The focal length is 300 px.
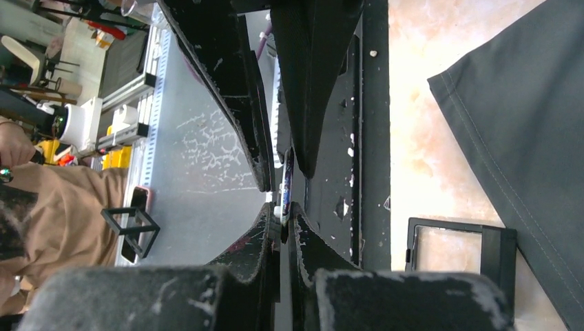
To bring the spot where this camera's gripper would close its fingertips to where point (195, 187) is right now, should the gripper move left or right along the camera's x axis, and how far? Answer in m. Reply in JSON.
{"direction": "left", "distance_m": 0.163}

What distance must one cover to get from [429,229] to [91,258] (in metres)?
0.88

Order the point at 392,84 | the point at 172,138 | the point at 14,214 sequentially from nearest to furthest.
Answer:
the point at 392,84 < the point at 172,138 < the point at 14,214

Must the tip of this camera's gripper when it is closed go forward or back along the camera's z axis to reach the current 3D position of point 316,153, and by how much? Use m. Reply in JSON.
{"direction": "back", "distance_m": 0.024}

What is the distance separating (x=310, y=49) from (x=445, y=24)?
0.877 feet

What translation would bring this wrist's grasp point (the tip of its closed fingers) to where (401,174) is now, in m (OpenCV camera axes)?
(0.112, -0.013, 0.146)

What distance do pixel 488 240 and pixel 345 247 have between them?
0.16 m

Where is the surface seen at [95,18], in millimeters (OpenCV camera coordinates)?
(-1729, -1309, 2582)

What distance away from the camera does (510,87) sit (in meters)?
0.24

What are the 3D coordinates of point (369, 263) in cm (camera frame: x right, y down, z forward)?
(8.0, 9.9, 30.7)

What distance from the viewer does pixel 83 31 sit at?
3.89 meters

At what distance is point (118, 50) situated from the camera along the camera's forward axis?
3.45 metres

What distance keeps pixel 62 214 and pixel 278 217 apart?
903 mm

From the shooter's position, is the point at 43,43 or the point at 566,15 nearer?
the point at 566,15

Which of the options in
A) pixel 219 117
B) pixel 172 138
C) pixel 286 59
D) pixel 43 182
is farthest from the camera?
pixel 43 182

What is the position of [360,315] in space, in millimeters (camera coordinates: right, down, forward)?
(7, 15, 30)

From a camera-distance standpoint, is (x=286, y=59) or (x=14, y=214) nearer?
(x=286, y=59)

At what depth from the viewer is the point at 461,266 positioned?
0.25m

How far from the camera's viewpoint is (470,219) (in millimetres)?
250

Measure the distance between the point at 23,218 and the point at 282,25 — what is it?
95.8 cm

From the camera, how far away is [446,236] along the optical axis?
0.845 ft

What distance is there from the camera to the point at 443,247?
25.8 cm

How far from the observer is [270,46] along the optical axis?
0.45 meters

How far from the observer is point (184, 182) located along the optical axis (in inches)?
21.15

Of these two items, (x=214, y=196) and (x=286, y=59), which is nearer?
(x=286, y=59)

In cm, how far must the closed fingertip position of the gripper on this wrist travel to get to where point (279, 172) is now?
24.2
